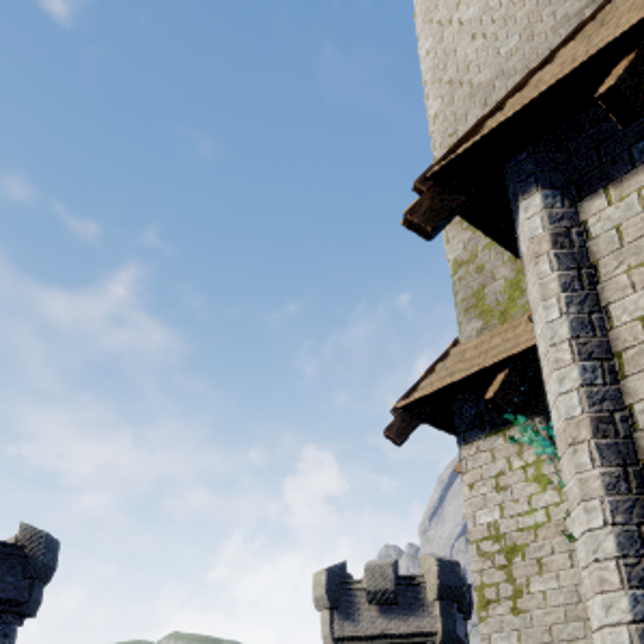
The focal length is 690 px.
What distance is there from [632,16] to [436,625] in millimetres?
28413

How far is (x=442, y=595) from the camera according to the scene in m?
29.4

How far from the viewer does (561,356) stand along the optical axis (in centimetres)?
481

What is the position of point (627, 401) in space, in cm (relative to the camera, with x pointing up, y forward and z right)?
(-55, 452, 196)

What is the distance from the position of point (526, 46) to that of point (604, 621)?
9.46 meters

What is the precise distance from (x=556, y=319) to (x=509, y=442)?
13.1ft

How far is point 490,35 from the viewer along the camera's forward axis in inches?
473

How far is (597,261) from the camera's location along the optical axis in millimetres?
5128

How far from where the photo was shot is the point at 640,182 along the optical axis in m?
5.13

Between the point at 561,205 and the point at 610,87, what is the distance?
0.96m

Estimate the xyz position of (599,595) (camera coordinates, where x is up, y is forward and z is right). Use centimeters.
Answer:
(-162, 394, 162)

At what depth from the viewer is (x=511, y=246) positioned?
6.66m

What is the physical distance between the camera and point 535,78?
6496mm

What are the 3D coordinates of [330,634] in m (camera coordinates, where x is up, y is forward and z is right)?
(-14.46, 30.00, 0.38)

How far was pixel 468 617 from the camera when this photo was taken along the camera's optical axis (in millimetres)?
33668

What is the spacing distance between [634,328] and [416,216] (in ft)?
6.26

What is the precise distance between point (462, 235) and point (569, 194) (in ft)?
17.2

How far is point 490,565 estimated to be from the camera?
26.7ft
